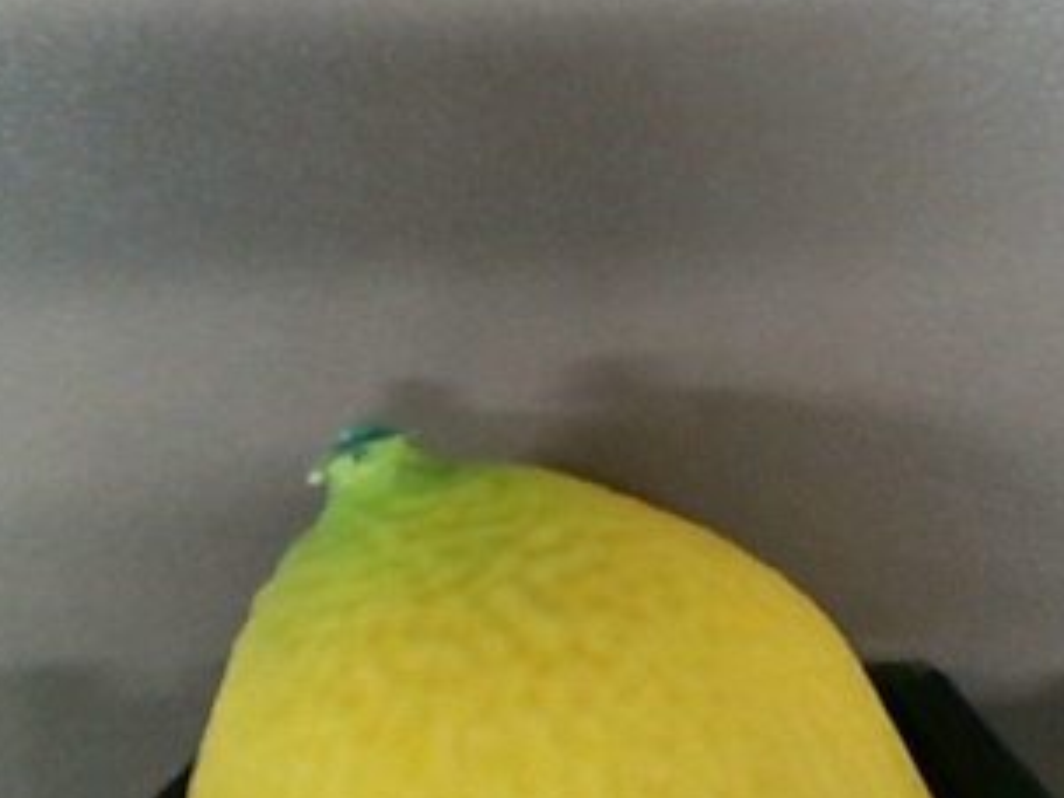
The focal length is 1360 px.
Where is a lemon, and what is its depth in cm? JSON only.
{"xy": [551, 778], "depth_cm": 10.0}
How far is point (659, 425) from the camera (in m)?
0.14
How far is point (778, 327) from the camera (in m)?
0.14
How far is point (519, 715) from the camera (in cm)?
10.3
